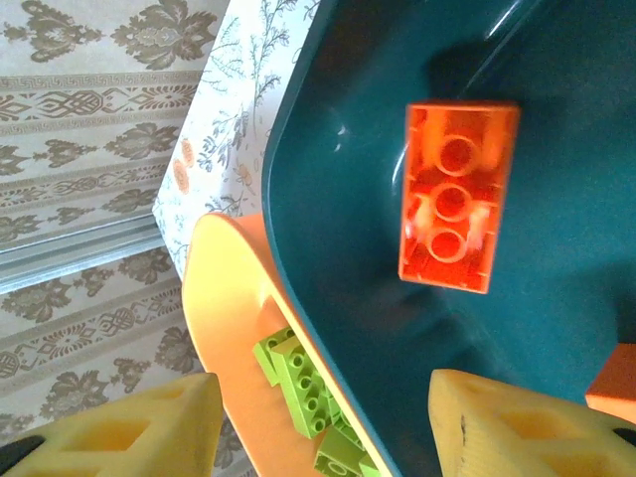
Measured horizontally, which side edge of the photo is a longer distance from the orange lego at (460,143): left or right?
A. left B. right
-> A.
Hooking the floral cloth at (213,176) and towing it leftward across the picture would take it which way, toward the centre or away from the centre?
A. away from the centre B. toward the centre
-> A.
